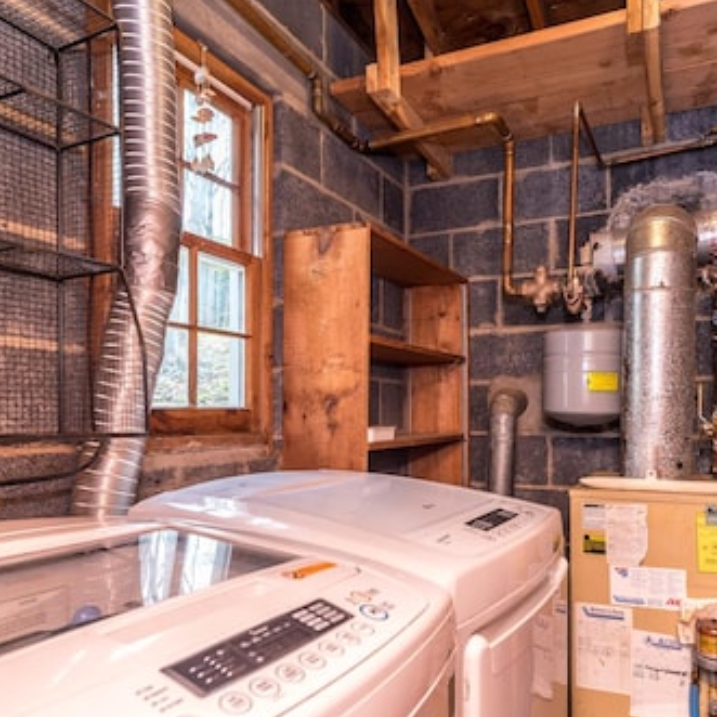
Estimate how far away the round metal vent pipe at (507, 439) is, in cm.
211.9
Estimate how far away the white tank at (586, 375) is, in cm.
190.8
